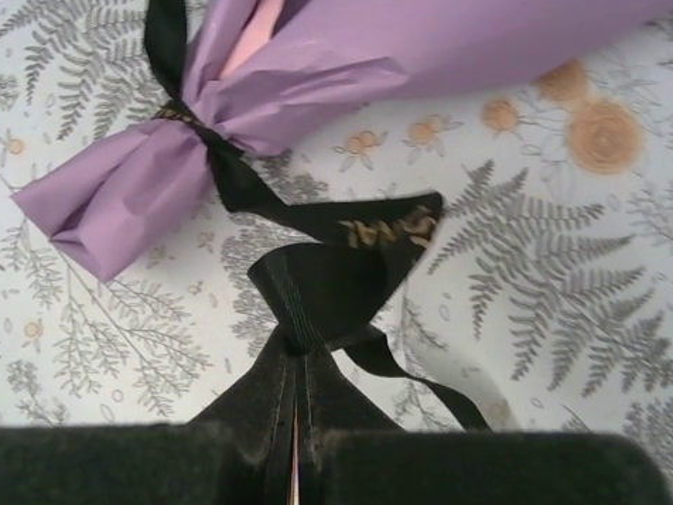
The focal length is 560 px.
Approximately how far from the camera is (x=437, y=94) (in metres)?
0.276

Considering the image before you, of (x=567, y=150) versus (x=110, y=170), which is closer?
(x=110, y=170)

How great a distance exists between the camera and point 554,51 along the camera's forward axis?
0.281 meters

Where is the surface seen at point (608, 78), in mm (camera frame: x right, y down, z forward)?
(149, -95, 315)

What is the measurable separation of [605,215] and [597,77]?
0.077 metres

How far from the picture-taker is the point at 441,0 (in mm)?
241

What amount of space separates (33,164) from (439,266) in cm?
23.8

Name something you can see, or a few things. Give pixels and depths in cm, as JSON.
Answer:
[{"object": "bunched ribbon", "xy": [338, 277], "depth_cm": 14.7}, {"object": "paper", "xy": [487, 2], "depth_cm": 24.0}]

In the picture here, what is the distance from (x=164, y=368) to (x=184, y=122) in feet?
0.435

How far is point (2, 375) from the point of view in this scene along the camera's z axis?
30.0 cm

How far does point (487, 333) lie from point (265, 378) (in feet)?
0.728

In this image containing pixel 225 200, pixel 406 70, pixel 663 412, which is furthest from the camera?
pixel 663 412

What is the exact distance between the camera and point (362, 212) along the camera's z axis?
0.199 metres

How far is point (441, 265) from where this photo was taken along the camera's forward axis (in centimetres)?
30.6

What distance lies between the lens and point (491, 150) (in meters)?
0.312

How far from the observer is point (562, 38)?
0.275 meters

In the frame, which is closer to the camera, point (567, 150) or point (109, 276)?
point (109, 276)

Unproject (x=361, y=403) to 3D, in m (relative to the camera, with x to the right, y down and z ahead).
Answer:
(0.004, 0.025, 0.092)
